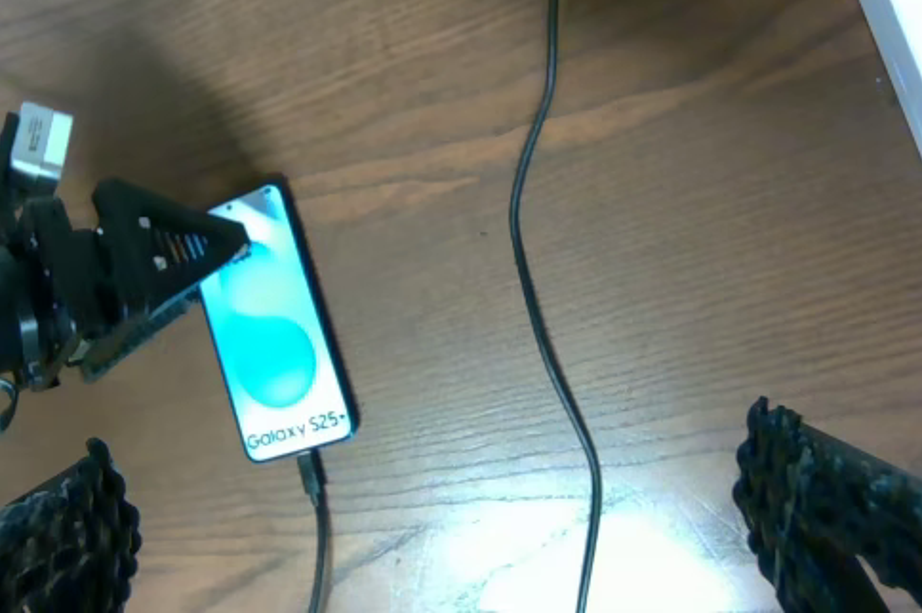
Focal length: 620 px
The span of the phone near (277, 355) along its longest direction is 15cm.
The phone near (277, 355) appears at a camera distance of 37cm.
